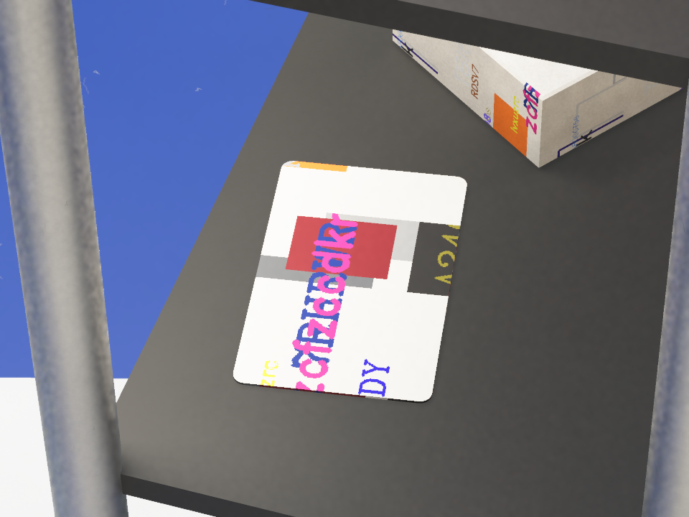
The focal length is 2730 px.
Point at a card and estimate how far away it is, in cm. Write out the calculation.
Pixel: (352, 282)
Endpoints: (258, 265), (448, 297)
Apparent size = sqrt((448 - 258)**2 + (297 - 265)**2) = 193 px
Physical size ~ 5.4 cm
Depth = focal length * physical size / apparent size = 2730 * 5.4 / 193 = 76.4 cm
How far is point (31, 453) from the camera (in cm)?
96.4
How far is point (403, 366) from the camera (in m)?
0.736
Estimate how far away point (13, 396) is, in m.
0.983
